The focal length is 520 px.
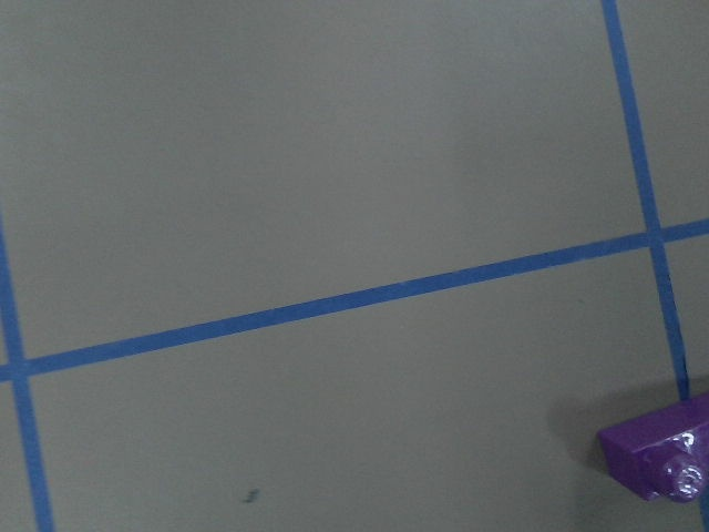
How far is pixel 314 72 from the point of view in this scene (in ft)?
1.049

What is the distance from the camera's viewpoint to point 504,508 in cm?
32.3

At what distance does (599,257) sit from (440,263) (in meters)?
0.104

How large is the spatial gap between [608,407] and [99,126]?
0.362 metres

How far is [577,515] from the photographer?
1.073 ft

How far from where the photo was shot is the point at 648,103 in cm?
33.5

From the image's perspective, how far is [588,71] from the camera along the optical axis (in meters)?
0.332

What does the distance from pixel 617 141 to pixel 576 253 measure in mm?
78

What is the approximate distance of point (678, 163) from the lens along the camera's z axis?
0.335 metres

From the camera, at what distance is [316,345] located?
31.7 cm

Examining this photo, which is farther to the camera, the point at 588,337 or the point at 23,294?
the point at 588,337

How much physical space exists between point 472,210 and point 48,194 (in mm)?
258

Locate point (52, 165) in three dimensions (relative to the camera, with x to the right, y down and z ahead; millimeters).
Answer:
(-181, -62, 308)

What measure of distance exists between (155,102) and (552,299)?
275 mm

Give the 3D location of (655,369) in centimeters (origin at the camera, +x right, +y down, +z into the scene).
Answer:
(19.4, 6.5, 33.2)

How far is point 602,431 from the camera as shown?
327 millimetres

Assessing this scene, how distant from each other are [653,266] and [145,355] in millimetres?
324

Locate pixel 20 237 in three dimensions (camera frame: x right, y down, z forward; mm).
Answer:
(-199, -19, 306)

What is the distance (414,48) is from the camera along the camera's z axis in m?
0.325
